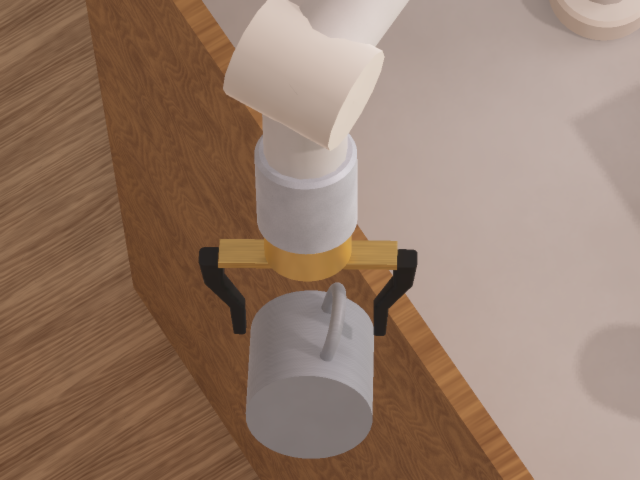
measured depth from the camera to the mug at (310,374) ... 2.04 meters
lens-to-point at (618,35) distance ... 2.54 meters
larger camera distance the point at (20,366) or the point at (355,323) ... The point at (20,366)
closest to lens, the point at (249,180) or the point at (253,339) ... The point at (253,339)
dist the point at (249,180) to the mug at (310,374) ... 0.46 meters
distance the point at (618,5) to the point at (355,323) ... 0.56 meters
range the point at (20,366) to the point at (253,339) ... 1.36 meters
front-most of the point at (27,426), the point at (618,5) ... The point at (618,5)
